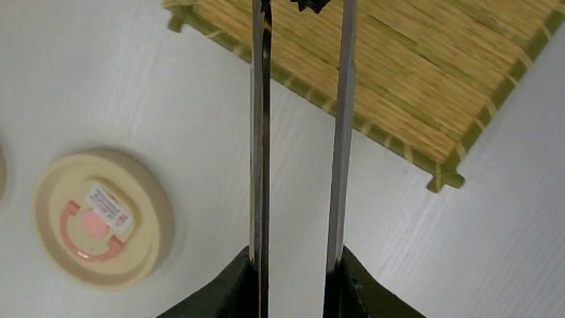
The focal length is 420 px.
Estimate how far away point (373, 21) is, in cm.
26.9
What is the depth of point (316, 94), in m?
0.28
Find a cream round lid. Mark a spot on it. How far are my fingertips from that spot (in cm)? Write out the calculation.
Where the fingertips would meet: pixel (295, 252), depth ≈ 14.9 cm
Cream round lid: pixel (101, 208), depth ≈ 32.5 cm
Ahead = object depth - fingertip depth = 32.5 - 14.9 = 17.6 cm
Right of the fingertips ≈ -15.4 cm
Down from the fingertips ≈ -1.0 cm
Distance = sqrt(ahead^2 + right^2 + down^2) = sqrt(17.6^2 + (-15.4)^2 + (-1.0)^2) = 23.4 cm
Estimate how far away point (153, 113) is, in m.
0.32
